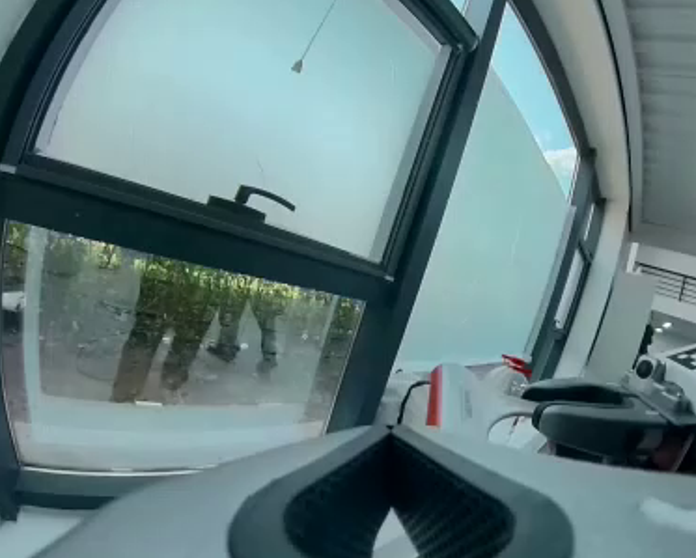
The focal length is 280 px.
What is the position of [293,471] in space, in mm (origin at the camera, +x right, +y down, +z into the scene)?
(-17, 55, 71)

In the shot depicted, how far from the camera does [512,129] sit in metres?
1.10

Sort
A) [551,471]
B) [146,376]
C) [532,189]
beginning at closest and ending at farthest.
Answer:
[551,471] → [146,376] → [532,189]

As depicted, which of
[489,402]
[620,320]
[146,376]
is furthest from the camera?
[620,320]

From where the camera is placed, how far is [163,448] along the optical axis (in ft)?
2.08

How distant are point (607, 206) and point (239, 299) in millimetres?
3541

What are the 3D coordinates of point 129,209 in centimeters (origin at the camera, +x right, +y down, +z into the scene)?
(-38.0, -12.0, 42.8)

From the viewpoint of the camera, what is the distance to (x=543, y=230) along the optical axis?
1.55 m

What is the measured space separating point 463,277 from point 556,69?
147.7 centimetres

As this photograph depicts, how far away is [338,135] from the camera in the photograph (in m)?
0.65

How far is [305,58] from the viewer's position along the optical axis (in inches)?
21.86

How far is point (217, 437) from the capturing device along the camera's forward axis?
72.7 centimetres

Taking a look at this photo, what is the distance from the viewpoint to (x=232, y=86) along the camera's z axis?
0.50 meters

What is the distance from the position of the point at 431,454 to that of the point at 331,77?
0.76 metres

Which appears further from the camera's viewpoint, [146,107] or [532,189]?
[532,189]

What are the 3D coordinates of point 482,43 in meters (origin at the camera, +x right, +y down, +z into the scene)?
(0.416, -0.785, 0.703)

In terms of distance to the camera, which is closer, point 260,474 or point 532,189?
point 260,474

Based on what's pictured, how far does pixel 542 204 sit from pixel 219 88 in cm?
173.5

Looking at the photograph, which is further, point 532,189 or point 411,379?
point 532,189

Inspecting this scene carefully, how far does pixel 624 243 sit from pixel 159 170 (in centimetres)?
384.1

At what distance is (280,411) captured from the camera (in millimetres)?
827

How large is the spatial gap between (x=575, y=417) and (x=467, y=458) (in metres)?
0.14

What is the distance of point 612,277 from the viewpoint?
2.13 meters
